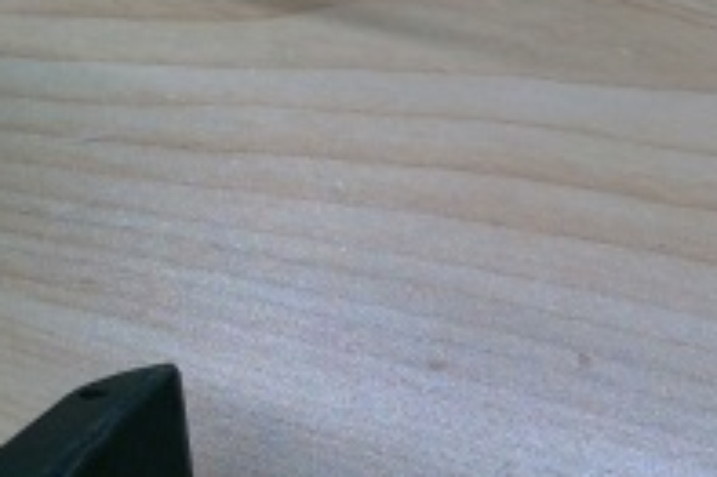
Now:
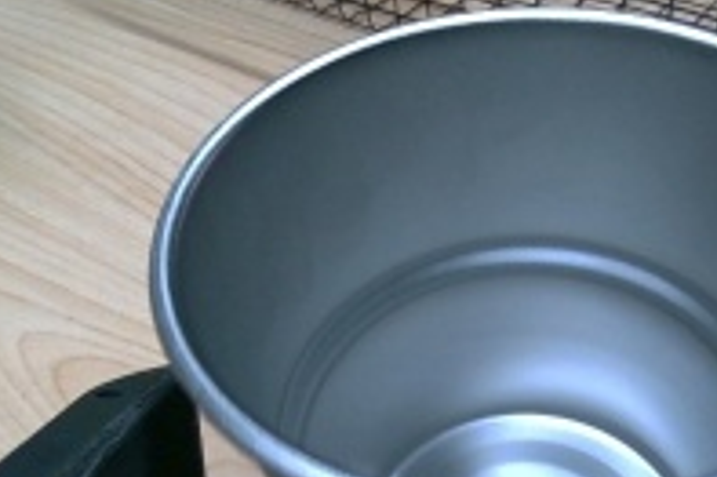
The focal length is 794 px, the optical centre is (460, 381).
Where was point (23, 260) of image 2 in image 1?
out of view
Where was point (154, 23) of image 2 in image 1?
out of view
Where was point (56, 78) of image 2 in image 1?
out of view
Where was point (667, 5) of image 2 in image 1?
out of view
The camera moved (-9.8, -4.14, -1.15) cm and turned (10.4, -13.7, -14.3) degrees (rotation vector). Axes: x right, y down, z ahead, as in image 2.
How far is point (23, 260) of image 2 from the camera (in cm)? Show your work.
In image 1: out of view, so can't triangulate
Depth ≈ 21.0 cm
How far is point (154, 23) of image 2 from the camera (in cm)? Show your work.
In image 1: out of view, so can't triangulate
Depth ≈ 28.5 cm
